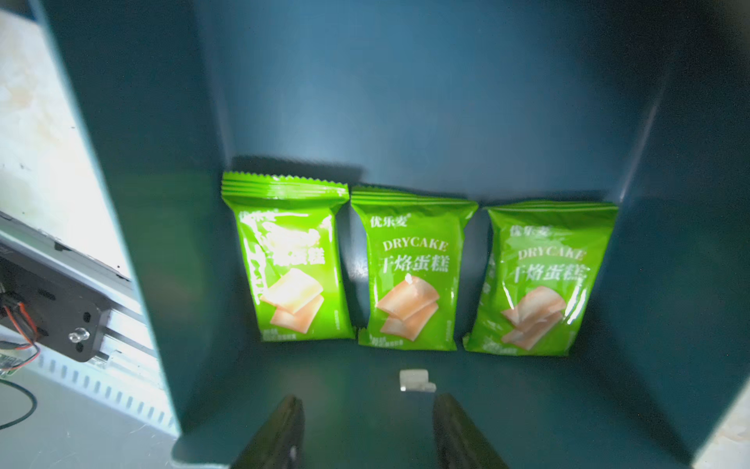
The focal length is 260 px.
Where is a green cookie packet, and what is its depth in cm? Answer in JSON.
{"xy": [285, 209], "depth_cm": 14.7}
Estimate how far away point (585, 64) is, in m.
0.14
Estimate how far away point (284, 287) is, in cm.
16.8
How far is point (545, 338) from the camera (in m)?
0.17
